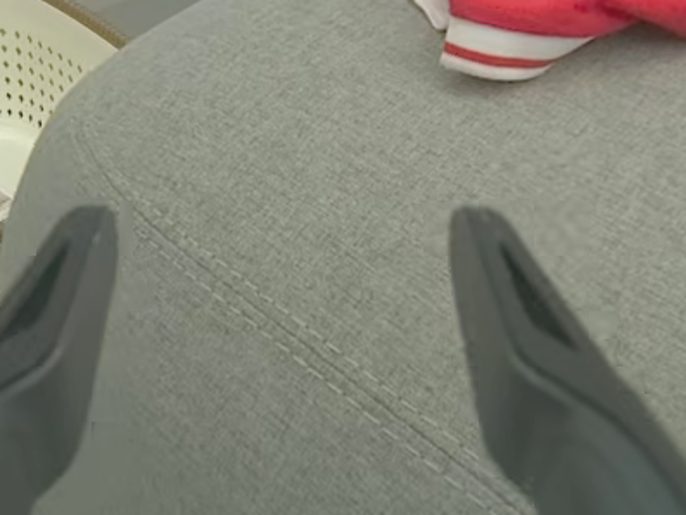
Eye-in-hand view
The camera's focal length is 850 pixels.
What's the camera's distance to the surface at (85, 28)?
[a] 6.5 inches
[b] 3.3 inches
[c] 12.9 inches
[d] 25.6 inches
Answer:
d
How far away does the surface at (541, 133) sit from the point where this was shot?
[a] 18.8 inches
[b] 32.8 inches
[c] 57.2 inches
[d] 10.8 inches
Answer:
d
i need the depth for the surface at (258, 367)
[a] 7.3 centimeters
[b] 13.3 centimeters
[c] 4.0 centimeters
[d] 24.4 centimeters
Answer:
d
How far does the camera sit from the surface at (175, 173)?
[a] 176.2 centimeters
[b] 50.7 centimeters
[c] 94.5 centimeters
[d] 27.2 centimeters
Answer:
d
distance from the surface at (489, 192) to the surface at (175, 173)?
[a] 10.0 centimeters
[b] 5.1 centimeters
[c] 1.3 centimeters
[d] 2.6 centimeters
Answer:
a
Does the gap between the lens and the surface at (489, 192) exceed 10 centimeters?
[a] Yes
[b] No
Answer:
a
